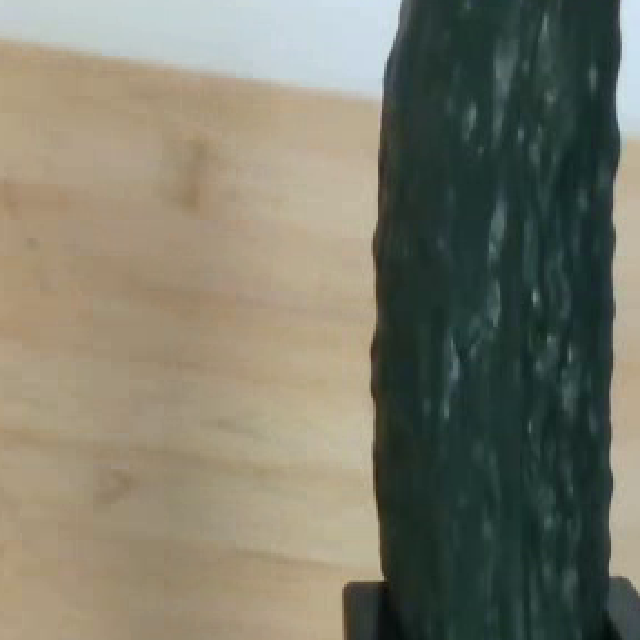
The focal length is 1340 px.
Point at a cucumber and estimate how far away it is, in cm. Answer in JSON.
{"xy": [505, 416], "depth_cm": 17.0}
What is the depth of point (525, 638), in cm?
17.1
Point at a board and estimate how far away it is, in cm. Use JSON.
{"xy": [72, 530], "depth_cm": 35.1}
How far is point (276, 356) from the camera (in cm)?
36.9
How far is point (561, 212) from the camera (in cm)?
17.0
